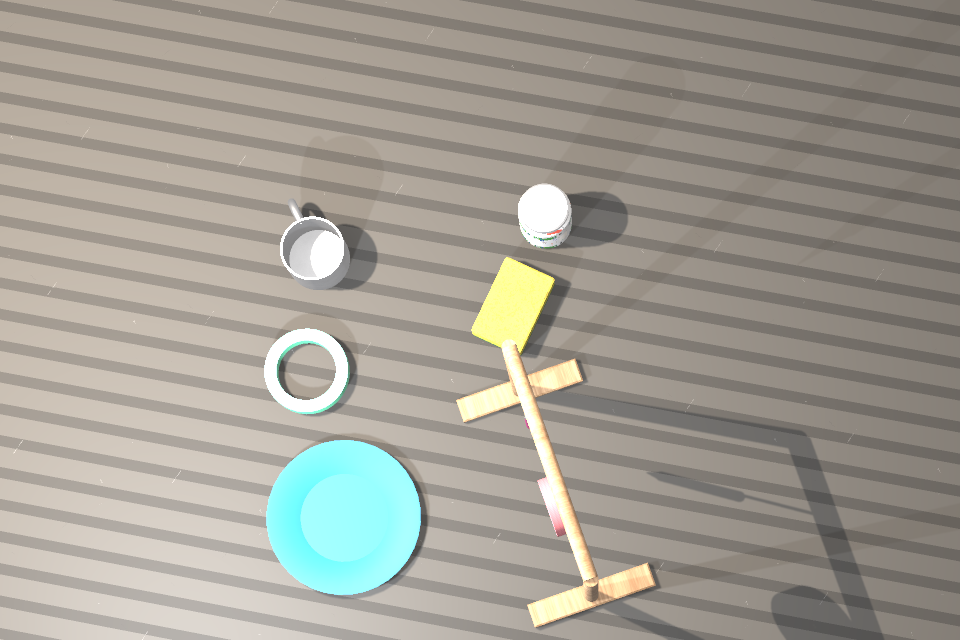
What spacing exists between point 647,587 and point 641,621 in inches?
1.73

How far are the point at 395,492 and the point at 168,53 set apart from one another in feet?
2.124

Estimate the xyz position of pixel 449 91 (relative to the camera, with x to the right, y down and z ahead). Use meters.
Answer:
(-0.039, -0.295, 3.457)

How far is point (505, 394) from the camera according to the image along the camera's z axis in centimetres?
338.4

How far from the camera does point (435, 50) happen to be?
346.6 centimetres

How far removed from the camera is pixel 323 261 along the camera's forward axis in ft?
11.245

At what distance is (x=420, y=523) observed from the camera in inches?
132.36

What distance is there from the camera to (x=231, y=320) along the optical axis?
3.426m

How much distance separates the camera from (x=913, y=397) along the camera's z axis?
11.068 feet

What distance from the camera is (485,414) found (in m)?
3.384

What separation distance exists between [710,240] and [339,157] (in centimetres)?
48.9

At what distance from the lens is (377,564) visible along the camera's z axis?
11.029ft

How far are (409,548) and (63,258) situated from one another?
58.5cm

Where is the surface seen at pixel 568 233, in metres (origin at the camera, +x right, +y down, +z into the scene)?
(0.113, -0.110, 3.403)
